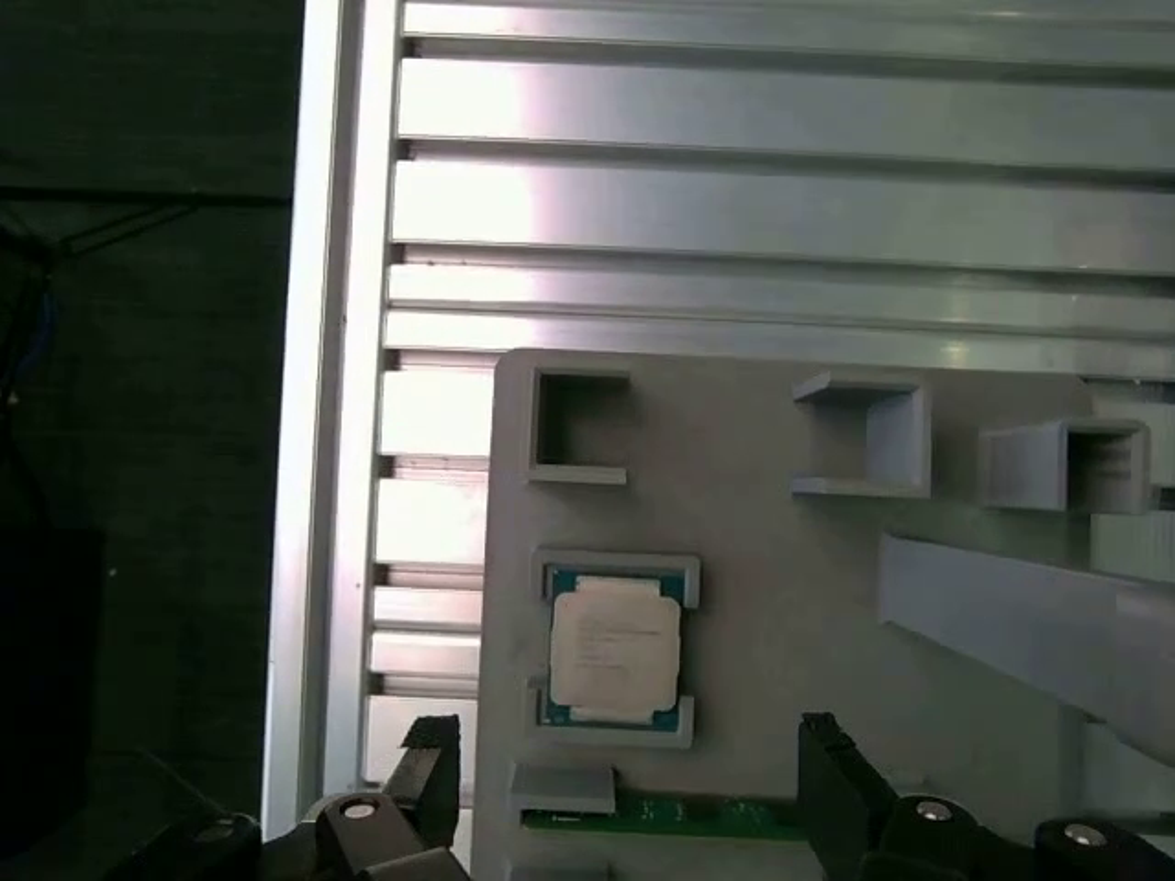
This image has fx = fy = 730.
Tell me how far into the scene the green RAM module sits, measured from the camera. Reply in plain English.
Along the camera's viewing axis, the green RAM module is 24 cm out.

